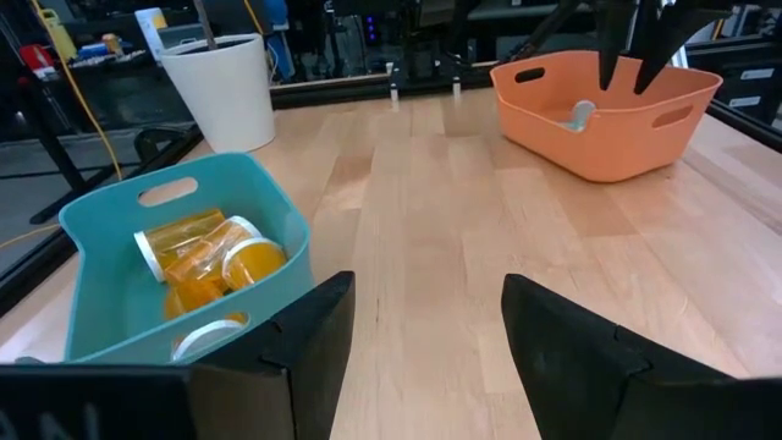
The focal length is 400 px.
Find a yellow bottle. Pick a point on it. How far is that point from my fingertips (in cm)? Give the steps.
Where the fingertips would meet: pixel (431, 294), depth ≈ 11.0 cm
Yellow bottle: pixel (257, 258), depth ≈ 29.2 cm
Ahead = object depth - fingertip depth = 29.2 - 11.0 = 18.2 cm
Right of the fingertips ≈ -11.1 cm
Down from the fingertips ≈ 0.6 cm
Straight-line distance = √(ahead² + right² + down²) = √(18.2² + (-11.1)² + 0.6²) = 21.3 cm
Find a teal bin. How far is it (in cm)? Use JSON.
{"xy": [137, 340], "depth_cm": 18.2}
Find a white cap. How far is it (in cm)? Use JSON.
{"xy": [208, 335], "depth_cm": 20.8}
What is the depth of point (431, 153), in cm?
51.1
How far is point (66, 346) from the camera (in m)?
0.22
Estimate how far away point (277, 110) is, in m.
0.75
